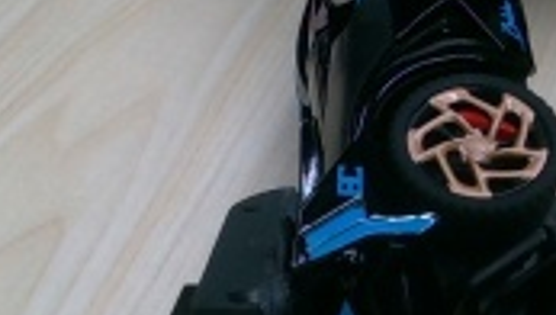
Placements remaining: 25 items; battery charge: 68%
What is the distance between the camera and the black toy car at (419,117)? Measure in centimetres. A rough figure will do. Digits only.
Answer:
8
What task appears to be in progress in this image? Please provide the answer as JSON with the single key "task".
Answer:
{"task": "handling or positioning a black toy vehicle on a light wood-grain surface"}
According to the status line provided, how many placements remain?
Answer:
There are 25 items remaining to be placed.
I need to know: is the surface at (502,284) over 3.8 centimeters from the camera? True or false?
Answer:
true
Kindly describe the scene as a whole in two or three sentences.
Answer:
A shiny black toy vehicle occupies the right side of the view, with blue graphics on its body and a black tyre around a copper-coloured spoked wheel. A dark, plain-looking part is visible beside it near the bottom of the image. The left side is mostly an uncluttered, light-coloured surface with a wood-grain pattern.
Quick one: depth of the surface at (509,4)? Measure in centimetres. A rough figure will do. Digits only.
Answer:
9
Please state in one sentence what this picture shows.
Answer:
The picture shows a close, slightly blurred view of part of a glossy black toy vehicle with blue markings and a copper-coloured wheel, set against a pale wood-grain surface.
